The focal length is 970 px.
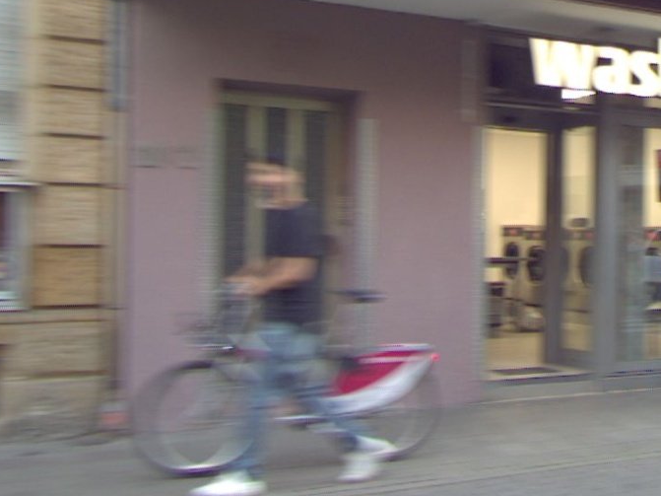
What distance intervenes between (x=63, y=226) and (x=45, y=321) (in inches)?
24.5

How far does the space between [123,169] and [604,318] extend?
415cm

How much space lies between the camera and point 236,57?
7.10 meters

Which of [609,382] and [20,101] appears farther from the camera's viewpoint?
[609,382]

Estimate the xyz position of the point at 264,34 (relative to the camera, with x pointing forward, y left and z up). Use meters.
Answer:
(7.15, 0.45, 1.49)

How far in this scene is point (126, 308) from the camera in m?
6.90

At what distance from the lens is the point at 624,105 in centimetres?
822

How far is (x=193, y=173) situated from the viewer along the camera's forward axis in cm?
703

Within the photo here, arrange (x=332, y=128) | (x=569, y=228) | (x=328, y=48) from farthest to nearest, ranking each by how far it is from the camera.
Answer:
(x=569, y=228)
(x=332, y=128)
(x=328, y=48)

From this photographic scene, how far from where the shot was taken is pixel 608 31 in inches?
316

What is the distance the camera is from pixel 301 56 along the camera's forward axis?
23.9 feet

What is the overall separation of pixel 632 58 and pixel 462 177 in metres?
1.71

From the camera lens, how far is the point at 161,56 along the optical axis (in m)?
6.92

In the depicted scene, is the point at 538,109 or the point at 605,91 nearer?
the point at 605,91

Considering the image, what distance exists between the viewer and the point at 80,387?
687 cm

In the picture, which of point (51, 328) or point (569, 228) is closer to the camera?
point (51, 328)

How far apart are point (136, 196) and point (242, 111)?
3.63 ft

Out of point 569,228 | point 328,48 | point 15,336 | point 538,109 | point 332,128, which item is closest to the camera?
point 15,336

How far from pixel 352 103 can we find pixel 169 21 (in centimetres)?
150

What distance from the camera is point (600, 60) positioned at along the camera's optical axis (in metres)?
7.62

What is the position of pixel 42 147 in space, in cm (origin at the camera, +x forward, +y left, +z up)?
(682, 185, 64)

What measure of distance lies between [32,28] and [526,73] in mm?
3578

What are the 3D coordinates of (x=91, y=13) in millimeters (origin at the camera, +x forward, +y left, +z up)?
(6879, 1565, 1520)
